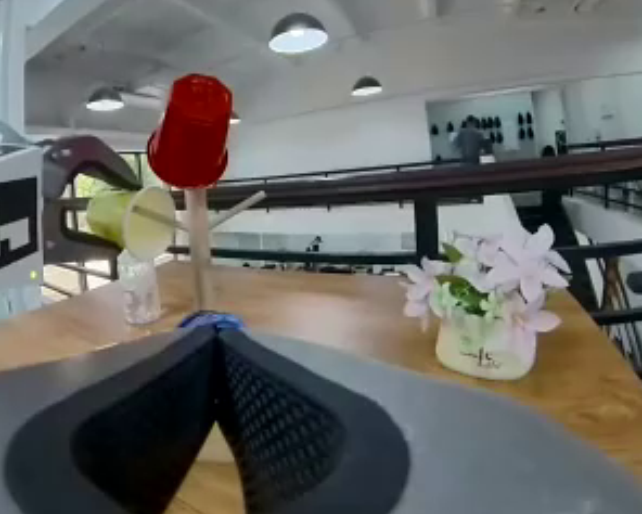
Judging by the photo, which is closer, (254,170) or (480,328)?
(480,328)

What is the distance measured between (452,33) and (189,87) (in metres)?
6.627

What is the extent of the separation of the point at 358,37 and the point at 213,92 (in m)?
6.544

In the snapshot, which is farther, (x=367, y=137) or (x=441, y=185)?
(x=367, y=137)

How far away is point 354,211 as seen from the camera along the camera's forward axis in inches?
266.27

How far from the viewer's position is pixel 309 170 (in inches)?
267.76

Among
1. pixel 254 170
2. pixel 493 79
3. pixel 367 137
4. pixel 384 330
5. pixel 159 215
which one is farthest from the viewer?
pixel 254 170

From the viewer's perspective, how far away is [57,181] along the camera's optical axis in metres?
0.190

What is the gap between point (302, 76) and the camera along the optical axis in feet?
19.726

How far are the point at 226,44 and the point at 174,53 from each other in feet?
3.135

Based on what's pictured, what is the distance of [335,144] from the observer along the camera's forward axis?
21.359ft

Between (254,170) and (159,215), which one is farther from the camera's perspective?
(254,170)

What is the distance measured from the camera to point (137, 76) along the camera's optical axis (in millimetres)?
4427

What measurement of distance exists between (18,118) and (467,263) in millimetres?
2197

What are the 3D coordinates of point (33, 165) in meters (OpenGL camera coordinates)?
(-0.164, 0.045, -0.136)

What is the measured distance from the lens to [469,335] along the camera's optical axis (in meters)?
0.407

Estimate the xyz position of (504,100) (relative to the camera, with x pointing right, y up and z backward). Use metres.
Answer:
(3.776, 2.789, -5.952)

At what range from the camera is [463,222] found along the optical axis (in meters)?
5.960

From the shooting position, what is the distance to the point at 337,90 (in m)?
5.969

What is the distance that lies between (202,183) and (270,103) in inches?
273.22

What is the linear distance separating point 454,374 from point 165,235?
0.385m

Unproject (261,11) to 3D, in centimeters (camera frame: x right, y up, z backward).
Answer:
(-68.1, 351.8, -384.9)

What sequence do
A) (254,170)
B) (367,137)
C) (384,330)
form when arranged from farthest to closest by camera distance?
(254,170) > (367,137) > (384,330)
